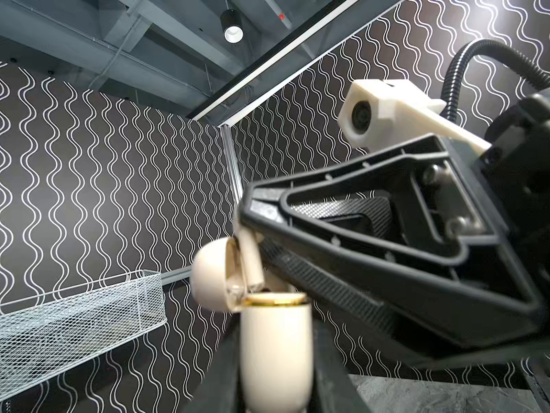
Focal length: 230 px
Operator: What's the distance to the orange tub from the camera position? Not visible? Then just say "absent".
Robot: absent
Operator: How far into the scene is the spot at (437,390), counting from the camera?
Robot: Roughly 566 millimetres
Operator: Camera distance of the spot at (537,135)?
Robot: Roughly 64 millimetres
